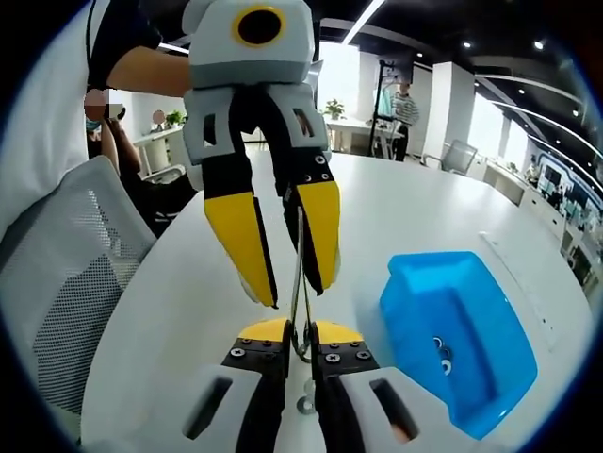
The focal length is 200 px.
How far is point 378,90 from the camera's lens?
1.388 metres

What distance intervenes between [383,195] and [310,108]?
1.043 feet

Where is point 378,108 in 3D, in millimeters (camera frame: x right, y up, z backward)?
(680, 1106, -1454)

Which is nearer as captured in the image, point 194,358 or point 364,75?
point 194,358

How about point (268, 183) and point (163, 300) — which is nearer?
point (163, 300)

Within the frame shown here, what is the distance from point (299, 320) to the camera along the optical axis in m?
0.161

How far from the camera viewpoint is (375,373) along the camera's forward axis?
54 millimetres

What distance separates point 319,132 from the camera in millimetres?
101

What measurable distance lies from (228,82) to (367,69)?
451.6 centimetres

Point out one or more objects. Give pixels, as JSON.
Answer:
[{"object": "mesh office chair", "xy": [65, 283]}, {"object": "washer", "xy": [306, 406]}]

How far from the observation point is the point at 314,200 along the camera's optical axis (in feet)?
0.291

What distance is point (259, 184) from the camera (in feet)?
1.288

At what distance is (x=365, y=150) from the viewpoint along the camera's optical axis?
98.22 inches

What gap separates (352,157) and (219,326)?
62.2cm

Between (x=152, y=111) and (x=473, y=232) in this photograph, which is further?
(x=152, y=111)

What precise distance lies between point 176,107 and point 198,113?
4704mm

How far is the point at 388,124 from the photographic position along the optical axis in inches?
71.36

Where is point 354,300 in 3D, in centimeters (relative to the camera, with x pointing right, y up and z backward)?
(5.0, -6.7, -17.9)
